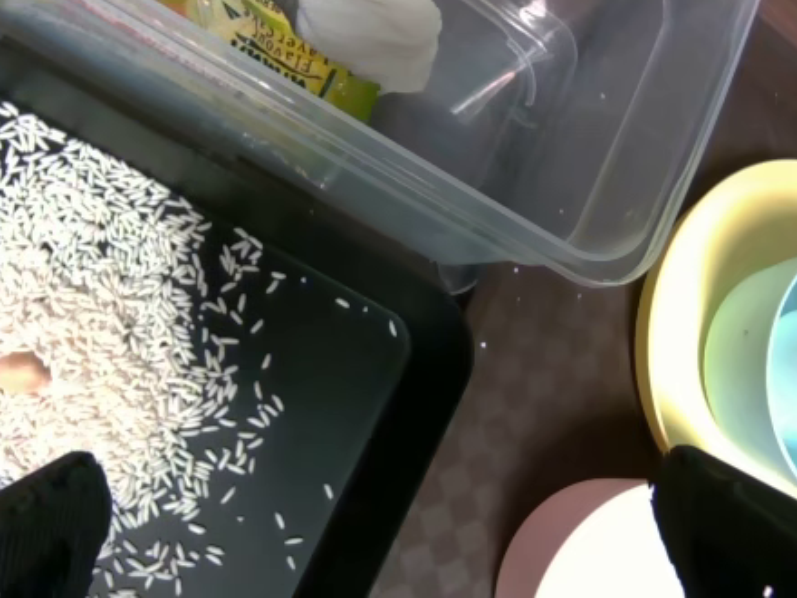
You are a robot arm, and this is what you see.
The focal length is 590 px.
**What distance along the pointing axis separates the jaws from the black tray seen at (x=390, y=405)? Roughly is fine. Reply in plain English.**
Measured along the approach axis, the fingertips are short of the black tray seen at (x=390, y=405) by 5in.

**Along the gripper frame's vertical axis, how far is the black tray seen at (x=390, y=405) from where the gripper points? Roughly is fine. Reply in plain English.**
The up/down offset of the black tray seen at (x=390, y=405) from the tool axis, in the gripper's frame, is 3in down.

